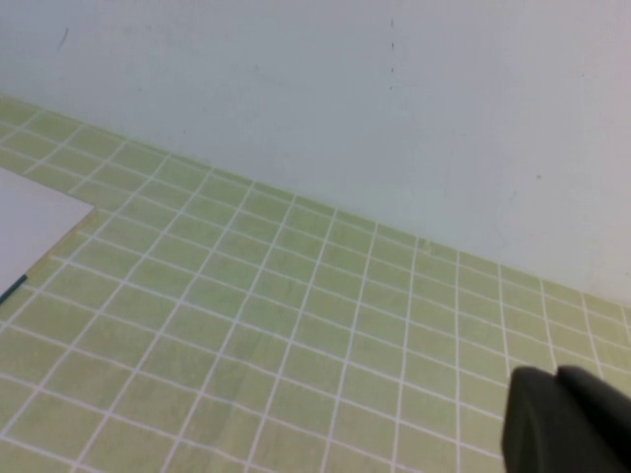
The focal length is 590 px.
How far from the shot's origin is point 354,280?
0.579m

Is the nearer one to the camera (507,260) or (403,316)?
(403,316)

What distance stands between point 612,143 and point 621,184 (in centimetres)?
4.8

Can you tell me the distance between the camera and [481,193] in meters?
0.631

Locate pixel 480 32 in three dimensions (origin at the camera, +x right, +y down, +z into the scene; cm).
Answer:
(15.2, -19.7, 53.4)

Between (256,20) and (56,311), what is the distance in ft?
1.054

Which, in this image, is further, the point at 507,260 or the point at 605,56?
the point at 507,260

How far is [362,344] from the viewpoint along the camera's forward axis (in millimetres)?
510

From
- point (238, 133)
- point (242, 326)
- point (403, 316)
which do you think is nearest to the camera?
point (242, 326)

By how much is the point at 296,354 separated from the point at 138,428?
0.139 m

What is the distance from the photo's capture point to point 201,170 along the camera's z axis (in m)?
0.655

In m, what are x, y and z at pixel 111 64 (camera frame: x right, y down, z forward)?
(-0.206, -0.195, 0.618)

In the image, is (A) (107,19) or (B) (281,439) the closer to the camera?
(B) (281,439)

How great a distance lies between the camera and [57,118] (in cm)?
65.3

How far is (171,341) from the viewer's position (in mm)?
452

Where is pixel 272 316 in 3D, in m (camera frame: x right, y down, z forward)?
(-0.033, 0.055, 0.505)

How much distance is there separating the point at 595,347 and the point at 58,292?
19.98 inches

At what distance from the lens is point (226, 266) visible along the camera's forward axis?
1.774 feet

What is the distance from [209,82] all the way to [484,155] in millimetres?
291

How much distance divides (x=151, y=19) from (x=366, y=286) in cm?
33.5

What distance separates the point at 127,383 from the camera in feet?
1.350

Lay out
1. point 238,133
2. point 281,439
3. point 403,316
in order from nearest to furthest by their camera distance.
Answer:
point 281,439 < point 403,316 < point 238,133

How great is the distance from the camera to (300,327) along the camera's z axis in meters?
0.505
